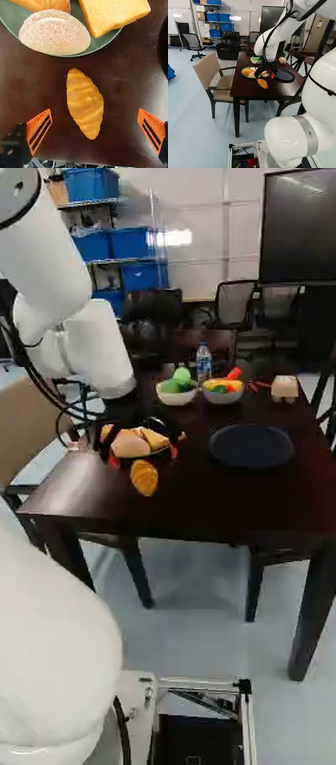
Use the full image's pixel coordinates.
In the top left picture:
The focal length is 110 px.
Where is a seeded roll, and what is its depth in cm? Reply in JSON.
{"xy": [54, 32], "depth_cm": 15.6}
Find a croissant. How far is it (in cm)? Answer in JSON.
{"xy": [85, 104], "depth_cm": 19.5}
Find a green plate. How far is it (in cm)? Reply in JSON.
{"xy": [104, 43], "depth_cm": 21.4}
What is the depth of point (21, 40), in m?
0.17
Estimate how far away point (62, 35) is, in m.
0.16
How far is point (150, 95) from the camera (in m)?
0.26
